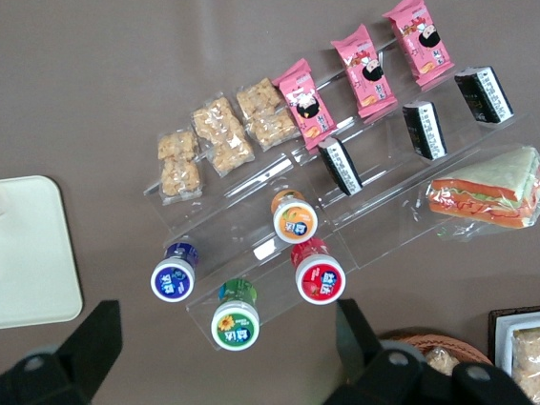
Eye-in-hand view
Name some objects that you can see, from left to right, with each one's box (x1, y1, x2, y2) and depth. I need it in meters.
1. clear plastic tray: [145, 41, 527, 348]; 0.633 m
2. pink snack packet: [272, 58, 336, 151]; 0.538 m
3. black snack box: [318, 137, 363, 196]; 0.481 m
4. pink snack packet: [331, 24, 397, 118]; 0.536 m
5. brown wicker basket: [391, 334, 492, 365]; 0.632 m
6. black snack box: [403, 101, 447, 160]; 0.470 m
7. black snack box: [454, 67, 513, 124]; 0.469 m

